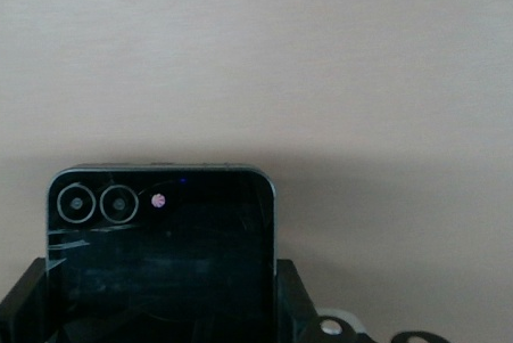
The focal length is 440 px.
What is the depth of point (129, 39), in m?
0.189
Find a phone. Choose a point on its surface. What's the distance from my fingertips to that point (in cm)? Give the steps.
Where the fingertips would meet: at (163, 275), depth: about 16.4 cm
Phone: at (160, 251), depth: about 13.4 cm
Forward = object depth - fingertip depth = 13.4 - 16.4 = -3.0 cm
Right of the fingertips: about 0.1 cm
Down from the fingertips: about -1.9 cm
Straight-line distance = sqrt(forward^2 + right^2 + down^2) = sqrt((-3.0)^2 + 0.1^2 + (-1.9)^2) = 3.6 cm
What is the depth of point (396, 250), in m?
0.191
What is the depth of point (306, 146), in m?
0.190
